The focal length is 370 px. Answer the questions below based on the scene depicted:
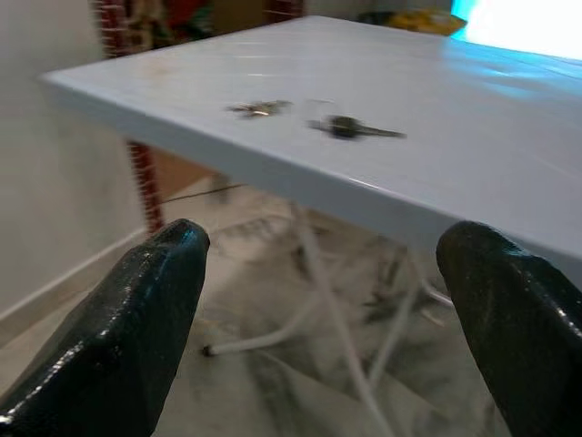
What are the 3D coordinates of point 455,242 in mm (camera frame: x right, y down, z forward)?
(42, 7, 95)

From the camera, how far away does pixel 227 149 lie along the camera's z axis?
0.343m

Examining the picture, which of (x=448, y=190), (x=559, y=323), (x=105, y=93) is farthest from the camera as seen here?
(x=105, y=93)

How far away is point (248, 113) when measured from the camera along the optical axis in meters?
0.390

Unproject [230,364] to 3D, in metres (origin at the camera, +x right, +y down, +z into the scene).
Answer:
(-0.155, 0.385, 0.941)

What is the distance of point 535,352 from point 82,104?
0.517 metres

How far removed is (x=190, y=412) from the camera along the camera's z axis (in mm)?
847

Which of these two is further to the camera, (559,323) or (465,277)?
(465,277)

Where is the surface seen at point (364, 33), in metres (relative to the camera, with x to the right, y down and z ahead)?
(0.175, -0.431, 0.876)

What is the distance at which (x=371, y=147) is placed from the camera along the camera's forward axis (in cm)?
33.1

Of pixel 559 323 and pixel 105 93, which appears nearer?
pixel 559 323

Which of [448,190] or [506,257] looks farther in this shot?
[448,190]

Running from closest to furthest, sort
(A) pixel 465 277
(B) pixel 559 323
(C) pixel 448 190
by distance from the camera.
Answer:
1. (B) pixel 559 323
2. (A) pixel 465 277
3. (C) pixel 448 190

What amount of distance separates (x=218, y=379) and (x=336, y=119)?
77.5cm

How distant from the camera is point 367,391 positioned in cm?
74.6

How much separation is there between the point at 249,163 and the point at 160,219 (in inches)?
40.99

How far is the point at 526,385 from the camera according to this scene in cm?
6.9

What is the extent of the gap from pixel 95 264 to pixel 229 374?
1.822 feet

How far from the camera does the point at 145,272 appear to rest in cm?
6.9

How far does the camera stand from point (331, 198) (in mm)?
303

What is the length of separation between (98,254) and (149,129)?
899 millimetres

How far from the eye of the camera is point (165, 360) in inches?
2.93

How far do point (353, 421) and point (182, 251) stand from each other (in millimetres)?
904
